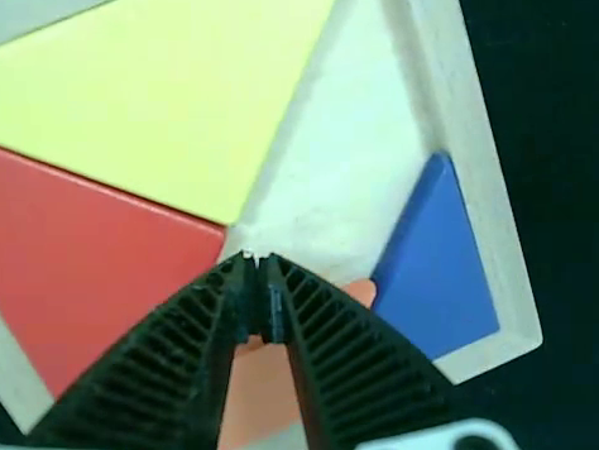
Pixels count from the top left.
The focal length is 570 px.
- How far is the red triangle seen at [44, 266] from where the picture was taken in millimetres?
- 128 mm
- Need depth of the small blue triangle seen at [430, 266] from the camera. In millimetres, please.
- 145 mm
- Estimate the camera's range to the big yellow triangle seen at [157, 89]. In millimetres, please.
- 118 mm
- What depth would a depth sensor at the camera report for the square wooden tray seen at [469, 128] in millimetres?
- 136 mm
